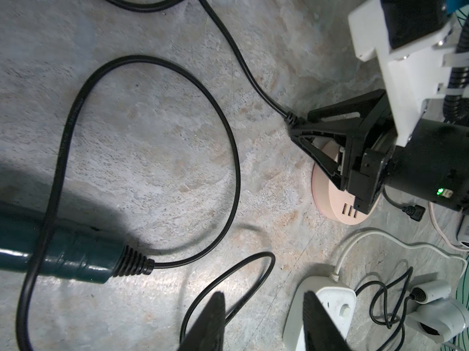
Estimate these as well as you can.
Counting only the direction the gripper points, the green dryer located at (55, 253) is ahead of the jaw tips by 1.2 inches.
